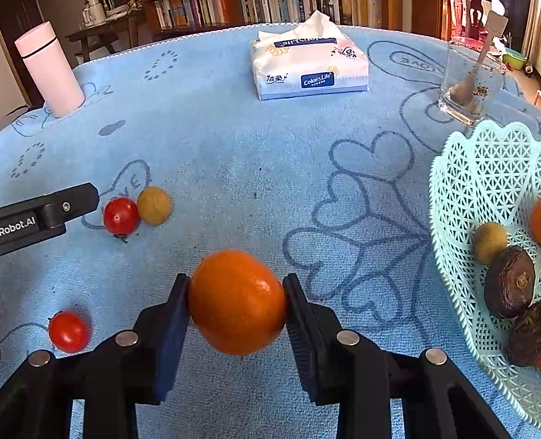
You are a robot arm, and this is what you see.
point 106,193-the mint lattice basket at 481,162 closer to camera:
the mint lattice basket at 481,162
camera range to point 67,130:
31.9 cm
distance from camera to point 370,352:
7.2 cm
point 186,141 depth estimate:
27.1 cm
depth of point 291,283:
11.3 cm
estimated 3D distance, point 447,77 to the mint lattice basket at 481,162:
14.1 cm
